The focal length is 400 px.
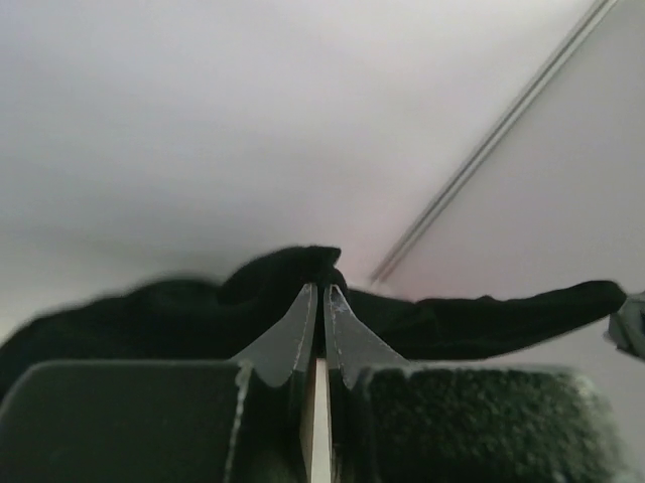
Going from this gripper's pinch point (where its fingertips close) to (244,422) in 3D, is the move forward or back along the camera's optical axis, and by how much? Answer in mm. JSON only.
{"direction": "back", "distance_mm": 115}

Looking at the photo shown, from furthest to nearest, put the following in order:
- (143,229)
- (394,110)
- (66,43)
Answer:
1. (394,110)
2. (143,229)
3. (66,43)

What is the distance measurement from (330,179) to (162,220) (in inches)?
11.37

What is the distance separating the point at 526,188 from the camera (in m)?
0.867

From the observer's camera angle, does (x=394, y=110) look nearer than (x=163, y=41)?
No

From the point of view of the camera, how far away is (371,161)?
0.728 meters

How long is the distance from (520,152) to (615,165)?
0.183 m

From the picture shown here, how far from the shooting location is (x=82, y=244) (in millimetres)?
525

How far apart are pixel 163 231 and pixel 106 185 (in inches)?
4.67

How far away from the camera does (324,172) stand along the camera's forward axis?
680mm

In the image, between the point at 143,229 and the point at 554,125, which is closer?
the point at 143,229

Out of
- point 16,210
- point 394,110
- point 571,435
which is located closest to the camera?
point 571,435

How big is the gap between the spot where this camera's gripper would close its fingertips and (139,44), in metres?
0.378

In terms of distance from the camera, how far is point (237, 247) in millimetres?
699

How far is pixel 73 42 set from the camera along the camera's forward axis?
364 millimetres

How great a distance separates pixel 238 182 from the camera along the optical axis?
59.6 cm

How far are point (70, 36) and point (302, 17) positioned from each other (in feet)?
0.805

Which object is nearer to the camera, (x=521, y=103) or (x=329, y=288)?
(x=329, y=288)

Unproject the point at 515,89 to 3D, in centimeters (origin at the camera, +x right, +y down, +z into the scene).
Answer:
(39.4, -32.9, 80.9)

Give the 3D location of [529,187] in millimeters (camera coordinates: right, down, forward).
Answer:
(450, -133, 864)

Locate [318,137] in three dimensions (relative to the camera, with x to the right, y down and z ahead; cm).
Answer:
(-0.9, -17.2, 61.5)

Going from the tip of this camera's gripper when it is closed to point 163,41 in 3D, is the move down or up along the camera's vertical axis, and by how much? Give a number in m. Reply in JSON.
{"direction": "up", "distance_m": 0.230}

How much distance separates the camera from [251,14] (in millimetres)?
430

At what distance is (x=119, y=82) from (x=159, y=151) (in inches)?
3.85

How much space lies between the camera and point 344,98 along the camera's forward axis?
0.586 meters

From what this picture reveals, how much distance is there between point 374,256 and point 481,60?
492 millimetres

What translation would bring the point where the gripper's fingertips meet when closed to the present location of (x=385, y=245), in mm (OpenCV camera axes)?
(153, -24, 841)
